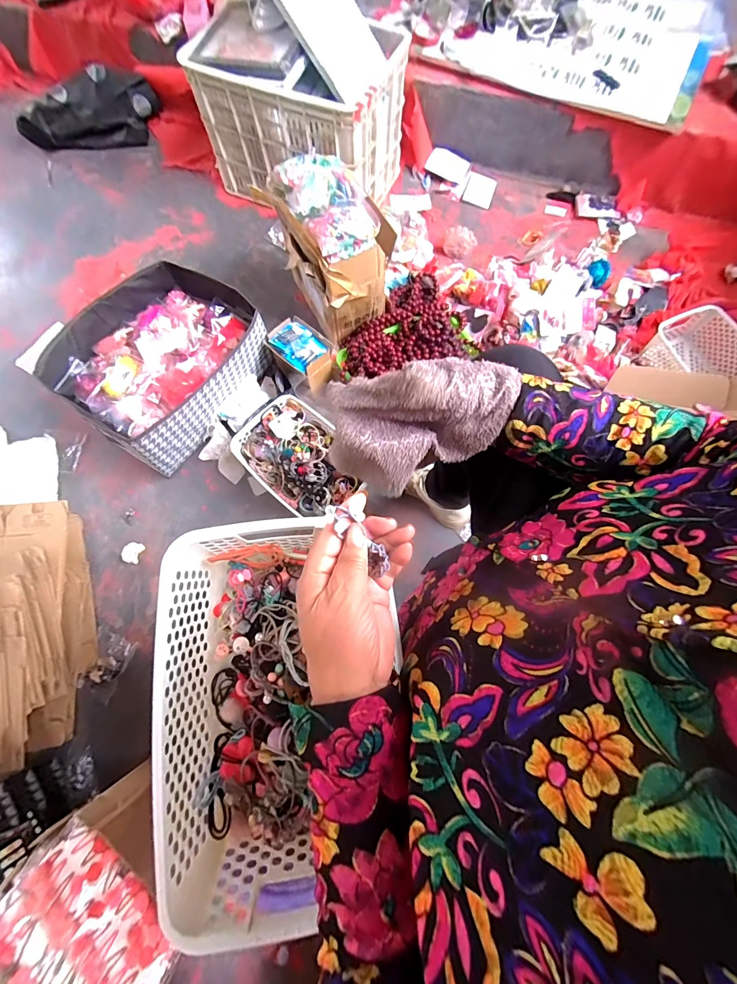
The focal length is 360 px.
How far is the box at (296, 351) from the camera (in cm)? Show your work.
Endpoints: (274, 328), (331, 378)
Real size ≈ 18.5 cm
Apparent size = √((331 - 274)² + (378 - 328)²) = 76 px
Distance from the camera = focal length × real size / apparent size = 360 × 18.5 / 76 = 87.6 cm
